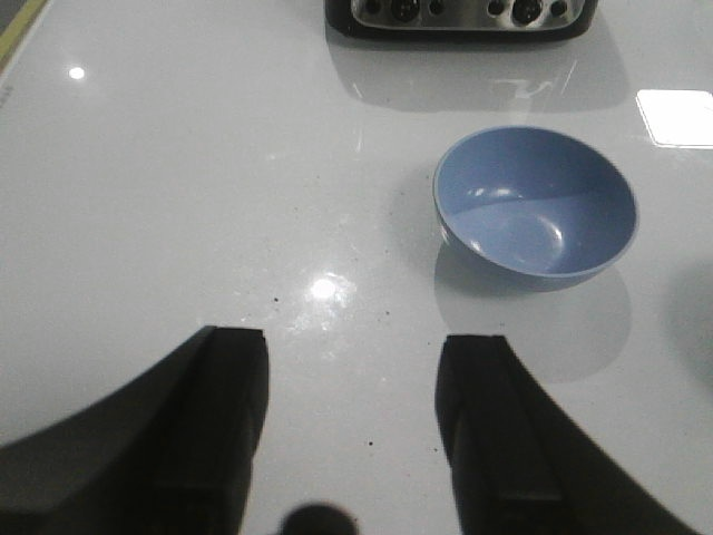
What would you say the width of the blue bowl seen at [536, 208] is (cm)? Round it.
The blue bowl seen at [536, 208] has a width of 13 cm.
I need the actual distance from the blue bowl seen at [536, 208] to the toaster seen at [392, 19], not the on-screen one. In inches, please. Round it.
From the blue bowl seen at [536, 208] to the toaster seen at [392, 19] it is 9 in.
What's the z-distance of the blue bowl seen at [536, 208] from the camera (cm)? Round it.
From the viewpoint of this photo, the blue bowl seen at [536, 208] is 43 cm away.
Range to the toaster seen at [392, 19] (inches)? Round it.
Seen from the camera, the toaster seen at [392, 19] lies at a depth of 21 in.
